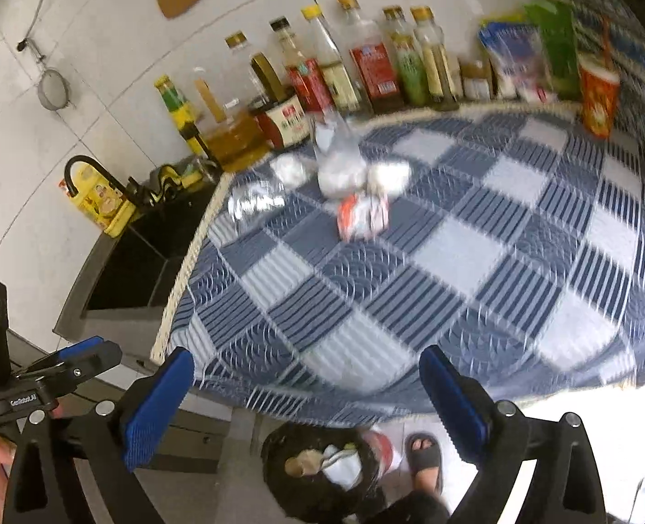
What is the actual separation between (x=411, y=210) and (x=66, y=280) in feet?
2.810

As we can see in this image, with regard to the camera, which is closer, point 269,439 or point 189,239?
point 269,439

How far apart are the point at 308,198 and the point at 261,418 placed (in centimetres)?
103.8

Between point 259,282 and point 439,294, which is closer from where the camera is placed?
point 439,294

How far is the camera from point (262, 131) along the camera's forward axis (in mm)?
485

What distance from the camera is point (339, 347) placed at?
24.8 cm

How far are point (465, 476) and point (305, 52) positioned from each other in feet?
4.151

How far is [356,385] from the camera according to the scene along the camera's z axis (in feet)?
0.769

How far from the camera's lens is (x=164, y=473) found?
2.272 ft

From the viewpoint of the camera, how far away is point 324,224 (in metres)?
0.353

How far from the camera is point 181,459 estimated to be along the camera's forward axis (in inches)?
31.04

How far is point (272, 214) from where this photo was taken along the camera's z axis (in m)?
0.408

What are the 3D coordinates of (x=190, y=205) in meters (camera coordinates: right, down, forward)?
(-0.319, -0.141, 0.620)

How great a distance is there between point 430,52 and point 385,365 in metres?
0.459

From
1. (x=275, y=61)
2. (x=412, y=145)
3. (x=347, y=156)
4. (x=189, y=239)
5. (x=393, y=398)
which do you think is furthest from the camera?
(x=189, y=239)

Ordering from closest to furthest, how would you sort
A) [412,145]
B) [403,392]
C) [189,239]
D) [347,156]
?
[403,392] → [347,156] → [412,145] → [189,239]

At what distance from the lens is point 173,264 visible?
2.573ft

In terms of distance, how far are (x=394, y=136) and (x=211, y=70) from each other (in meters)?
0.348

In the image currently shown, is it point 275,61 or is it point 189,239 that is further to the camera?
point 189,239

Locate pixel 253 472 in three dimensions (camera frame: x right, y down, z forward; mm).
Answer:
(-280, 890, 915)

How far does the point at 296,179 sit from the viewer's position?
40.1cm

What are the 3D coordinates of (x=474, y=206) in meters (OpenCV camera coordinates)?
(0.175, -0.065, 0.284)

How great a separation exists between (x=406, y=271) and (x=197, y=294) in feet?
0.902
